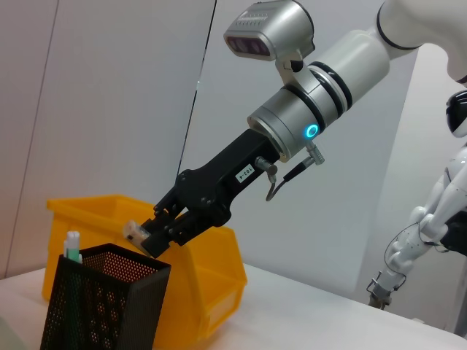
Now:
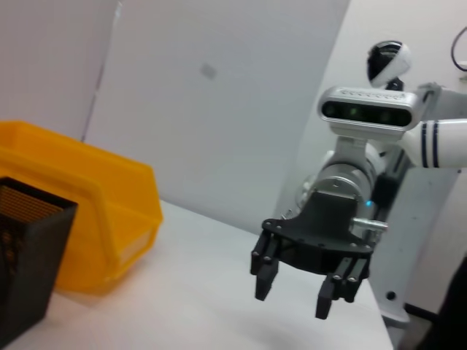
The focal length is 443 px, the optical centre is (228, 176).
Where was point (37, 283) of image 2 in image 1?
[137, 340]
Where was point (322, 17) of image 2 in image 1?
[392, 76]
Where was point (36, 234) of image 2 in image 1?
[137, 293]
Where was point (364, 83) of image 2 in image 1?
[448, 134]
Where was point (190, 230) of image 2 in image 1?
[274, 292]
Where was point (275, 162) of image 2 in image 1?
[357, 220]
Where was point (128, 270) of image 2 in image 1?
[216, 332]
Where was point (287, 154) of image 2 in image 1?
[368, 211]
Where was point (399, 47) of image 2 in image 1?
out of view
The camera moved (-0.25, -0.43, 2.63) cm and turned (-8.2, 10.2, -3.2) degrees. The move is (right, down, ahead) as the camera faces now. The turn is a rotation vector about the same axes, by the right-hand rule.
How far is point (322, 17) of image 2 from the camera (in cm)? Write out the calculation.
Same point in image 1: (392, 76)
Lens distortion: small
Without the rotation = (392, 76) rotated by (8.2, -10.2, 3.2) degrees = (319, 21)
Parallax in y = 21 - 17 = 4 px, too small to triangulate
Estimated depth ≈ 79.3 cm
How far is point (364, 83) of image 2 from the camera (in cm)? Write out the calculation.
Same point in image 1: (448, 134)
Lens distortion: small
Without the rotation = (448, 134) rotated by (8.2, -10.2, 3.2) degrees = (364, 84)
Parallax in y = 84 - 83 = 1 px, too small to triangulate
Estimated depth ≈ 256.1 cm
